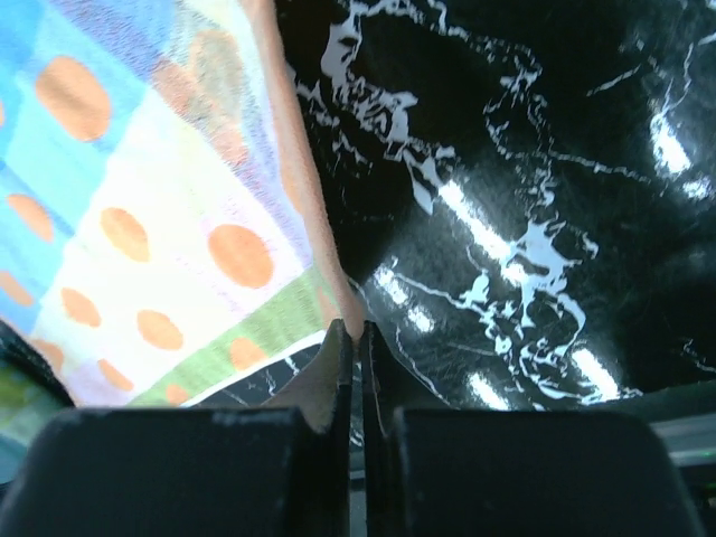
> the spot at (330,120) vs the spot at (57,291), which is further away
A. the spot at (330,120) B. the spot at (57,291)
B. the spot at (57,291)
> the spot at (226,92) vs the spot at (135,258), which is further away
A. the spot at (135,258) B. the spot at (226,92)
A. the spot at (135,258)
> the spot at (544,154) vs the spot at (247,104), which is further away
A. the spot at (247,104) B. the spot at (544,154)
A. the spot at (247,104)
